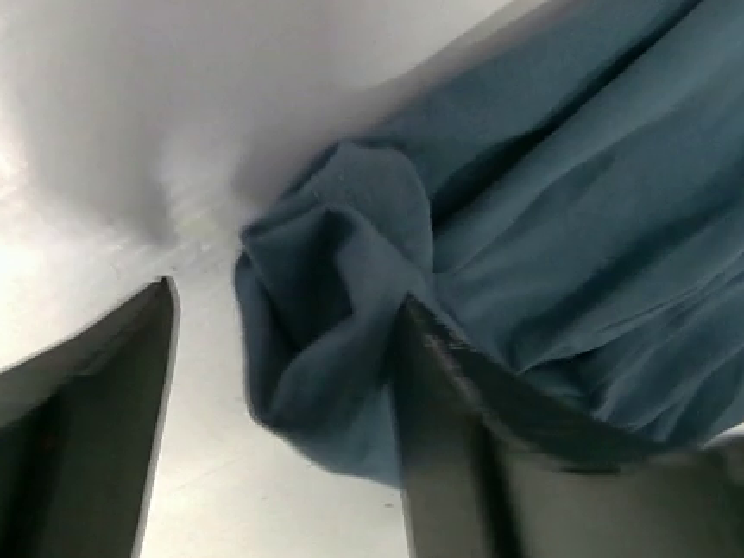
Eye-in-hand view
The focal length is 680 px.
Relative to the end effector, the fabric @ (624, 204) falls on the right.
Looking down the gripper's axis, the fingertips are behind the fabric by 3.7 cm.
